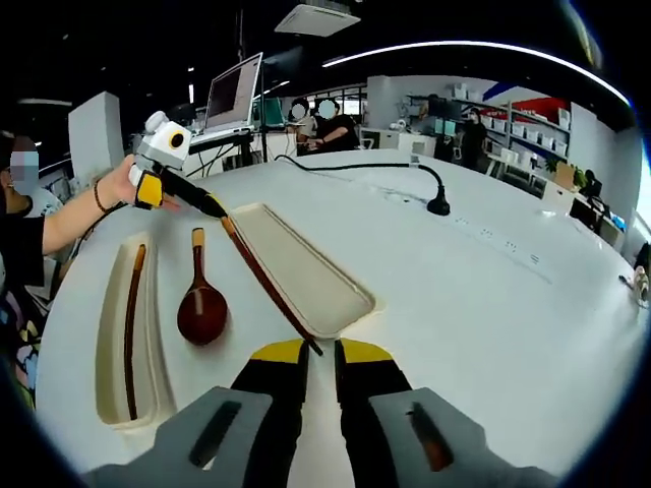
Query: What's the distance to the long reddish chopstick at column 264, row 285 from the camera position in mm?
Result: 169
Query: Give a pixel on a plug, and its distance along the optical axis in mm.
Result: column 437, row 206, 278 millimetres
